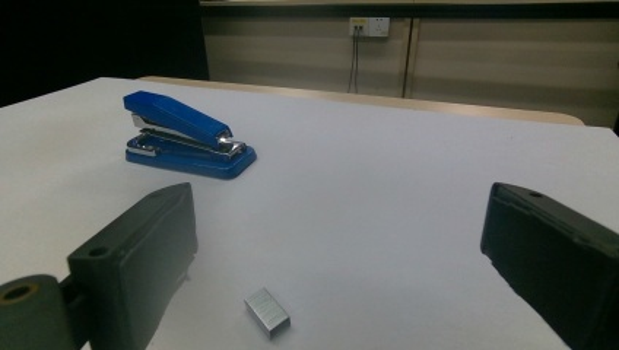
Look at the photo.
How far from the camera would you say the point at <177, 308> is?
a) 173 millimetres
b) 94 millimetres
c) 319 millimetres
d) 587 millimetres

a) 173 millimetres

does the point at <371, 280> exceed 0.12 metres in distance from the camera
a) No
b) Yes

b) Yes

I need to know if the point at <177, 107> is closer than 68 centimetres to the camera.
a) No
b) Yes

b) Yes

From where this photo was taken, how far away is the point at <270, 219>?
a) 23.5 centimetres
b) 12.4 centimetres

a) 23.5 centimetres

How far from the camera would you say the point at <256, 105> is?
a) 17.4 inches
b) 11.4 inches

a) 17.4 inches

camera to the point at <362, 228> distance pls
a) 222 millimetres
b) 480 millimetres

a) 222 millimetres

